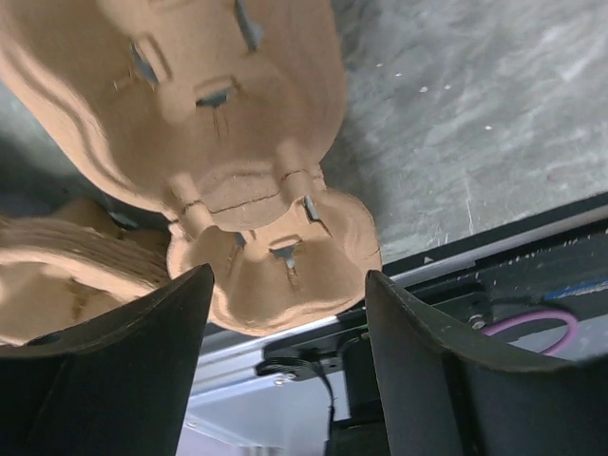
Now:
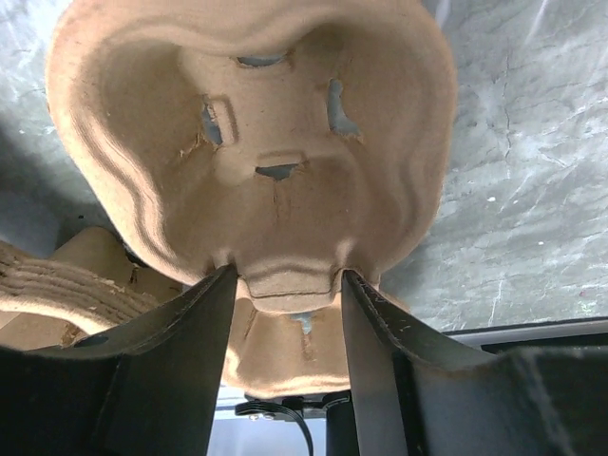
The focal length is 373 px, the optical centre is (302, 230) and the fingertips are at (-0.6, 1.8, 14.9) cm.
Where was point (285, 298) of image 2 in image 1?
[241, 208]
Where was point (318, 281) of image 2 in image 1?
[264, 183]
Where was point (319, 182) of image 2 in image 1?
[253, 100]
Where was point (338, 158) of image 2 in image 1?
[266, 75]
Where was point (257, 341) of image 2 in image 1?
[247, 285]
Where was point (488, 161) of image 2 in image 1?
[406, 48]
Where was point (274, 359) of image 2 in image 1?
[265, 298]
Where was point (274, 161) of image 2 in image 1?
[209, 90]
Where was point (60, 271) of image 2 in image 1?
[44, 224]
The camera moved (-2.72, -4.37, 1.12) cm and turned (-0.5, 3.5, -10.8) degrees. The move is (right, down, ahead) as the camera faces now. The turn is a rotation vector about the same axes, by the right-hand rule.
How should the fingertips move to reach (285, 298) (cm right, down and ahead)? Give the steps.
Match in image 1: (241, 208)
Lens distortion: small
With the camera's turn undone = (241, 208) rotated by (0.5, -3.5, 10.8) degrees = (223, 191)
Shift in y = 191 − 298 = -107 px
Pixels from centre = 191 − 230 = -39 px
Depth = (focal length × move down − pixels from centre × move ahead) / shift = (373 × (-4.37) − (-39) × 1.12) / (-107) = (-1630.01 − (-43.68)) / (-107) = -1586.33 / (-107) = 14.8 cm
Right of the camera = (x − centre x) × depth / focal length = (285 − 302) × 14.8 / 373 = -0.7 cm
Down from the camera = (y − centre y) × depth / focal length = (298 − 230) × 14.8 / 373 = 2.7 cm
Offset = (right, down, depth) − fingertips = (-0.7, 2.7, 14.8) − (-0.6, 1.8, 14.9) = (-0.1, 0.9, -0.1) cm
Is that point where the fingertips would close? yes
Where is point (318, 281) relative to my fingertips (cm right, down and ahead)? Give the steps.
Match in image 1: (264, 183)
Lens distortion: small
With the camera's turn undone = (264, 183) rotated by (0.5, -3.5, 10.8) degrees = (251, 171)
Shift in y = 171 − 281 = -110 px
Pixels from centre = 171 − 230 = -59 px
Depth = (focal length × move down − pixels from centre × move ahead) / shift = (373 × (-4.37) − (-59) × 1.12) / (-110) = (-1630.01 − (-66.08)) / (-110) = -1563.93 / (-110) = 14.2 cm
Right of the camera = (x − centre x) × depth / focal length = (318 − 302) × 14.2 / 373 = 0.6 cm
Down from the camera = (y − centre y) × depth / focal length = (281 − 230) × 14.2 / 373 = 1.9 cm
Offset = (right, down, depth) − fingertips = (0.6, 1.9, 14.2) − (-0.6, 1.8, 14.9) = (1.2, 0.1, -0.7) cm
Is that point where the fingertips would close? yes
